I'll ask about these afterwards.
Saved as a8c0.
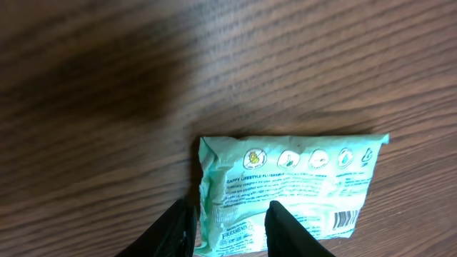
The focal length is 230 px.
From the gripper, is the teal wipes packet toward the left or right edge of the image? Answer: right
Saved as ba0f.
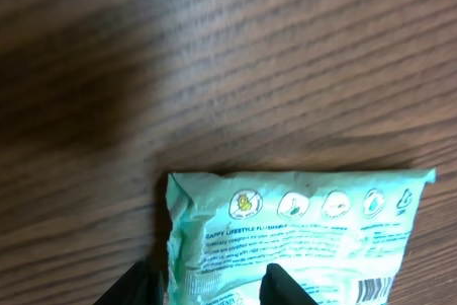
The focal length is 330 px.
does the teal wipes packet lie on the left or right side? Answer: right
